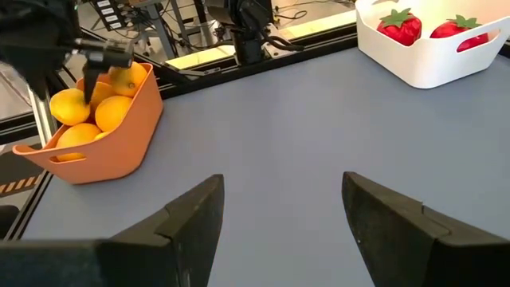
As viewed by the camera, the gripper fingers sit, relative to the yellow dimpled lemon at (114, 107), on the right.
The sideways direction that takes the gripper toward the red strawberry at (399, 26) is right.
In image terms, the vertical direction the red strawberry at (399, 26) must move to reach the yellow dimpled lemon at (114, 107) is down.
